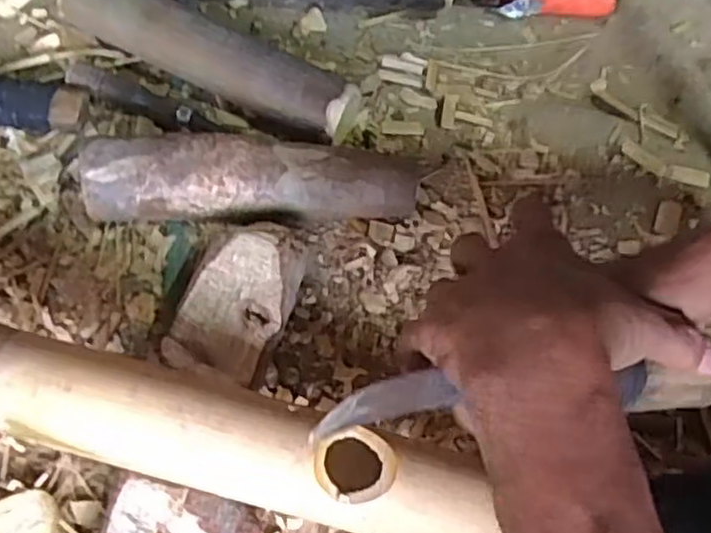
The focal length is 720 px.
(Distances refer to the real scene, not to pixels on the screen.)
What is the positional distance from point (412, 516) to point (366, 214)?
24.2 cm

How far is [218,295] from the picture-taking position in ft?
1.617

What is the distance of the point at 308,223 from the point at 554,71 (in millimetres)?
280

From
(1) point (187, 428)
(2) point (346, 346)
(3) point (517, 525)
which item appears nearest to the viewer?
(3) point (517, 525)

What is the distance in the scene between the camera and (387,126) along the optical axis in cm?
62.9

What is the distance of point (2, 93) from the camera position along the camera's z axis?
0.559 meters

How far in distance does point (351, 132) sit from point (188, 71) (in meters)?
0.146

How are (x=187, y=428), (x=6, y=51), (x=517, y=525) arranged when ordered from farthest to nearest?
(x=6, y=51) → (x=187, y=428) → (x=517, y=525)

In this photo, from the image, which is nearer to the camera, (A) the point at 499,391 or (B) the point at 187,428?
(A) the point at 499,391

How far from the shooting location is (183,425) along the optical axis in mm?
400

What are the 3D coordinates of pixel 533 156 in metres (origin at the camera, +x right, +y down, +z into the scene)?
(0.153, -0.095, 0.640)

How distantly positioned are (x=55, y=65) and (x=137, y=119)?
0.290 ft

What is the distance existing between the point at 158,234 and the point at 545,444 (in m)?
0.375

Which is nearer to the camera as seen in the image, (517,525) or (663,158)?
(517,525)

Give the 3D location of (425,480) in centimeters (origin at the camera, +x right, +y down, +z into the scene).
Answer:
(4.0, 12.5, 41.6)

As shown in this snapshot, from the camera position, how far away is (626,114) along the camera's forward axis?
2.183 feet

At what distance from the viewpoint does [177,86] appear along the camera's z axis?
61.8 cm

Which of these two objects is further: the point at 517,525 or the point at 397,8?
the point at 397,8

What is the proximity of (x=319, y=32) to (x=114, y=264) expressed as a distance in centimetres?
28.9

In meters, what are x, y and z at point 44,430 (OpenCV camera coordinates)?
(-0.176, 0.093, 0.390)

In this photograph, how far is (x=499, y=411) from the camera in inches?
10.83

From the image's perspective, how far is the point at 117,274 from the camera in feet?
1.780

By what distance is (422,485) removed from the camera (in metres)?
0.414
